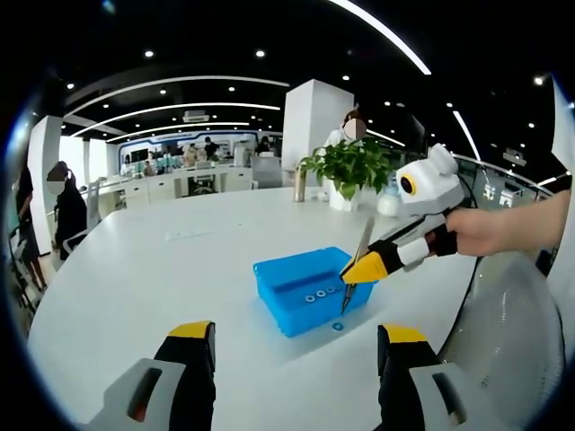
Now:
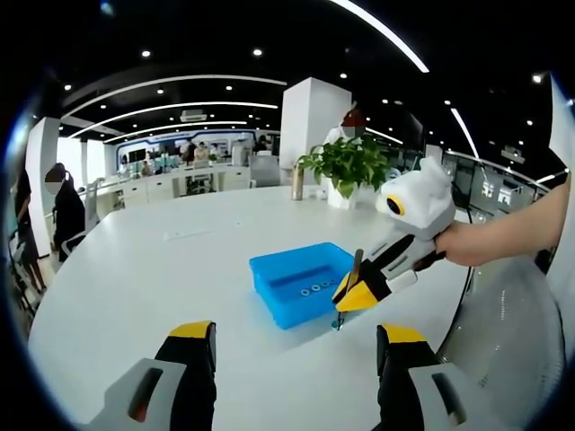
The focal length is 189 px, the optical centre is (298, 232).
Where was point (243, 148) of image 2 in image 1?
[246, 149]
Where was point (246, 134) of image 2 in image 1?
[248, 135]
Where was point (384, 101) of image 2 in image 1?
[387, 103]
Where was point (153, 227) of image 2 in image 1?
[154, 228]
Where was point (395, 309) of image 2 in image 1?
[397, 312]
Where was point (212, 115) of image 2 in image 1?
[214, 116]
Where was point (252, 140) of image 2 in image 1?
[254, 141]
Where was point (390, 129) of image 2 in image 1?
[392, 132]
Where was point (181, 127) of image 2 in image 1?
[184, 128]
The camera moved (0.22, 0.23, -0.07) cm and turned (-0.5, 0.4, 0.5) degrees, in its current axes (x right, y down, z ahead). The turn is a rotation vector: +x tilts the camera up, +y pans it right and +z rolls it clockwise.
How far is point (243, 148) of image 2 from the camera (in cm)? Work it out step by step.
Same point in image 1: (246, 149)
Lens distortion: too large to triangulate
Estimated depth ≈ 301.7 cm
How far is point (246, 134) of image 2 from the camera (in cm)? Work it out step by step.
Same point in image 1: (248, 135)
Lens distortion: too large to triangulate
Estimated depth ≈ 458.4 cm
